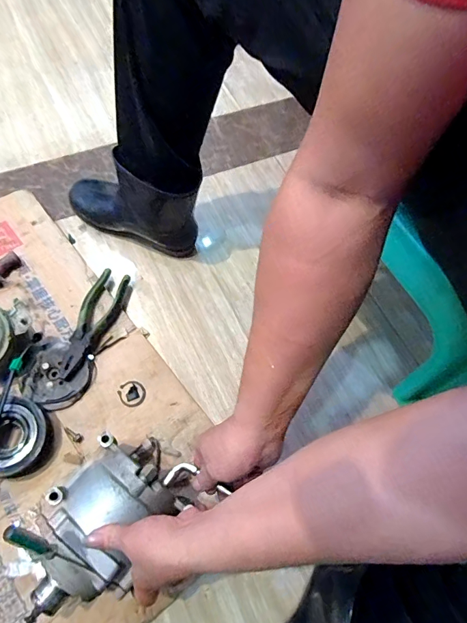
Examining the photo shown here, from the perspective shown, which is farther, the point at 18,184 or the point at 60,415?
the point at 18,184

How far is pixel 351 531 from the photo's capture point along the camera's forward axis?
252mm

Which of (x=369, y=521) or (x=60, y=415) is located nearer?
(x=369, y=521)

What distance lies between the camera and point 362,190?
0.931 ft

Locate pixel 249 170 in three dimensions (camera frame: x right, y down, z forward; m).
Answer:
(0.032, -0.292, 0.836)

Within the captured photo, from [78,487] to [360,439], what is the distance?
1.056ft

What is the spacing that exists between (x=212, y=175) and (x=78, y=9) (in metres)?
0.652

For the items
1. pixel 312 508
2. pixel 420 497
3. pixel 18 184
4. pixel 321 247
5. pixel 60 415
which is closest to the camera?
pixel 420 497

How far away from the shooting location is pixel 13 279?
0.645m

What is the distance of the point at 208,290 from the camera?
689 mm

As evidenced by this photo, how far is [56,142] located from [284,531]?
2.713ft

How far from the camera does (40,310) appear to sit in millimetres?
622

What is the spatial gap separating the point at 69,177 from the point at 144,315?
1.143ft

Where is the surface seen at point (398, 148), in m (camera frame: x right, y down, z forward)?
(0.103, -0.102, 0.259)

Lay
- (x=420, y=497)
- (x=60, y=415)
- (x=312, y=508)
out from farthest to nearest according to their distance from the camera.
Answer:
(x=60, y=415) → (x=312, y=508) → (x=420, y=497)

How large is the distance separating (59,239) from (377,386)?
58.5 cm

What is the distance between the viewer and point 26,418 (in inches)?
20.26

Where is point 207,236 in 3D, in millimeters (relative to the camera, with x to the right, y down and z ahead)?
(-49, -140, 744)

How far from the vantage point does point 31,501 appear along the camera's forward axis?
503 mm

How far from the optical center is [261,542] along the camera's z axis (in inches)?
11.37

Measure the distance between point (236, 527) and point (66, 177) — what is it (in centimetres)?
72.4

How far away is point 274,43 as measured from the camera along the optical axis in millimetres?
395

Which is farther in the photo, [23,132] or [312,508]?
[23,132]
